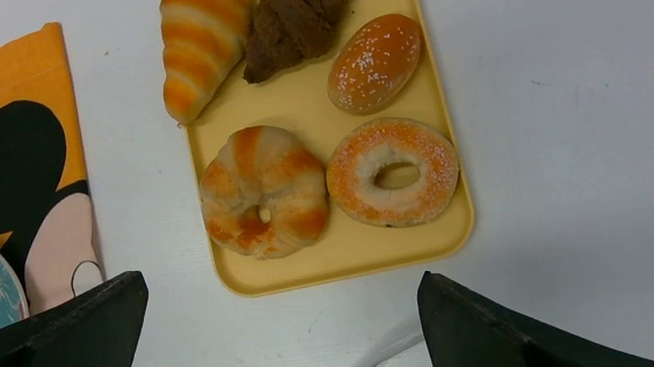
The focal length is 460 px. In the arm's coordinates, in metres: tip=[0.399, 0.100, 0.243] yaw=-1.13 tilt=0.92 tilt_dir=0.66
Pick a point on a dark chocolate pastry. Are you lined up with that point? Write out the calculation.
Dark chocolate pastry: pixel (299, 12)
Spot straight below the gripper: (364, 252)
Gap right in the picture ≈ -0.041 m
Gap up in the picture ≈ 0.189 m
Picture right, in the arm's axes = (cos(yaw), sin(yaw)) = (cos(-1.13), sin(-1.13)) = (0.427, -0.904)
Picture up, in the arm's axes = (-sin(yaw), cos(yaw)) = (0.904, 0.427)
Move = gap right * picture right + gap up * picture up = -0.041 * (0.427, -0.904) + 0.189 * (0.904, 0.427) = (0.153, 0.118) m
New position = tip + move = (0.399, 0.100) + (0.153, 0.118) = (0.552, 0.218) m
Distance to move = sqrt(0.153^2 + 0.118^2) = 0.193 m
Lined up (within 0.02 m)? 0.193 >= 0.02, so no
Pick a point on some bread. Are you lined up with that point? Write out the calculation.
Bread: pixel (373, 66)
Spot straight below the gripper: (364, 252)
Gap right in the picture ≈ 0.015 m
Gap up in the picture ≈ 0.138 m
Picture right, in the arm's axes = (cos(yaw), sin(yaw)) = (cos(-1.13), sin(-1.13)) = (0.427, -0.904)
Picture up, in the arm's axes = (-sin(yaw), cos(yaw)) = (0.904, 0.427)
Move = gap right * picture right + gap up * picture up = 0.015 * (0.427, -0.904) + 0.138 * (0.904, 0.427) = (0.131, 0.045) m
New position = tip + move = (0.399, 0.100) + (0.131, 0.045) = (0.530, 0.145) m
Distance to move = sqrt(0.131^2 + 0.045^2) = 0.139 m
Lined up (within 0.02 m)? 0.139 >= 0.02, so no
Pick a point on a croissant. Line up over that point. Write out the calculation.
Croissant: pixel (206, 8)
Spot straight below the gripper: (364, 252)
Gap right in the picture ≈ -0.117 m
Gap up in the picture ≈ 0.199 m
Picture right, in the arm's axes = (cos(yaw), sin(yaw)) = (cos(-1.13), sin(-1.13)) = (0.427, -0.904)
Picture up, in the arm's axes = (-sin(yaw), cos(yaw)) = (0.904, 0.427)
Move = gap right * picture right + gap up * picture up = -0.117 * (0.427, -0.904) + 0.199 * (0.904, 0.427) = (0.130, 0.191) m
New position = tip + move = (0.399, 0.100) + (0.130, 0.191) = (0.529, 0.291) m
Distance to move = sqrt(0.130^2 + 0.191^2) = 0.231 m
Lined up before moving (within 0.02 m)? 0.231 >= 0.02, so no
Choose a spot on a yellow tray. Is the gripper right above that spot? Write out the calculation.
Yellow tray: pixel (291, 101)
Spot straight below the gripper: (364, 252)
Gap right in the picture ≈ -0.059 m
Gap up in the picture ≈ 0.130 m
Picture right, in the arm's axes = (cos(yaw), sin(yaw)) = (cos(-1.13), sin(-1.13)) = (0.427, -0.904)
Picture up, in the arm's axes = (-sin(yaw), cos(yaw)) = (0.904, 0.427)
Move = gap right * picture right + gap up * picture up = -0.059 * (0.427, -0.904) + 0.130 * (0.904, 0.427) = (0.092, 0.109) m
New position = tip + move = (0.399, 0.100) + (0.092, 0.109) = (0.491, 0.209) m
Distance to move = sqrt(0.092^2 + 0.109^2) = 0.143 m
Lined up (within 0.02 m)? 0.143 >= 0.02, so no
